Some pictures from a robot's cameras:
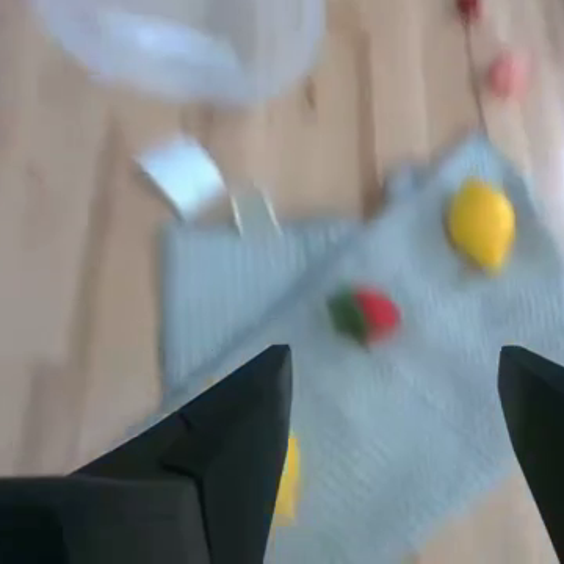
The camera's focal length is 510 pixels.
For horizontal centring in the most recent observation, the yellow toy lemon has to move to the left.
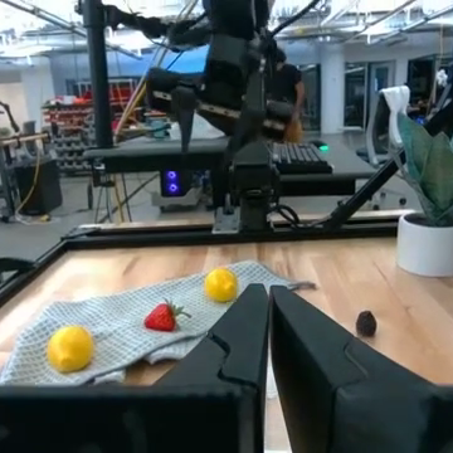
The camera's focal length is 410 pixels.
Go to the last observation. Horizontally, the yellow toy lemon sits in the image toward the left.
